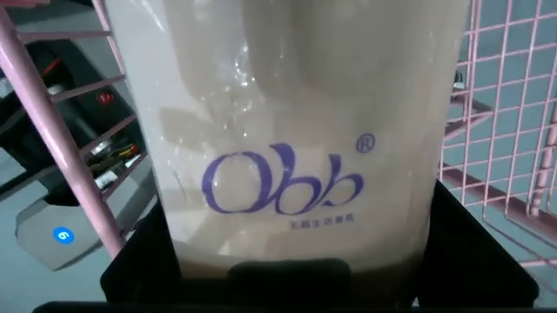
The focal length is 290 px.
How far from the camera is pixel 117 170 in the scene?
2.356 feet

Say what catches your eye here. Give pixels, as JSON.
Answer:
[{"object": "pale pack", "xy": [287, 130]}]

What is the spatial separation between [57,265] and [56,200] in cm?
19.2

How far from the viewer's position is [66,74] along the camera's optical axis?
0.572m

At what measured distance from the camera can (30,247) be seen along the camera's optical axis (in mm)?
713

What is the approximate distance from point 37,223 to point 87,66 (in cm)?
41.9

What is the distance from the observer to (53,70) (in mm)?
572

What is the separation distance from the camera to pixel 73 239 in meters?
0.700

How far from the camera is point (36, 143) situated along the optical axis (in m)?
0.600

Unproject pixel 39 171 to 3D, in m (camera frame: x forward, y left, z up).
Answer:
(0.574, 0.478, -0.026)

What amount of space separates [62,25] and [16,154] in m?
0.284

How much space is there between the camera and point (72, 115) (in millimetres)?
620

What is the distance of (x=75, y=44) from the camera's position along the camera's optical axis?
52.5 centimetres

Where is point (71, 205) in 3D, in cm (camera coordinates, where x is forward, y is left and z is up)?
(66.8, 48.0, -11.1)
